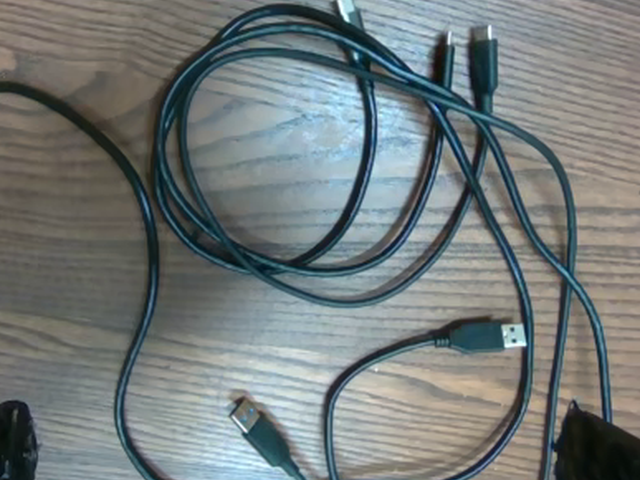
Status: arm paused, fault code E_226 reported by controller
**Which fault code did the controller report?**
E_226

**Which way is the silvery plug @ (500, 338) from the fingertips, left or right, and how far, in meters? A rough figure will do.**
right: 0.11 m

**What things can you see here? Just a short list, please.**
Dark cables, plugs, a wood-grain surface, gripper tips

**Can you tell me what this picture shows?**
Several dark cables with metal-tipped plugs lie loosely looped and crossing each other on a wood-grain surface, with dark gripper tips at the lower corners.

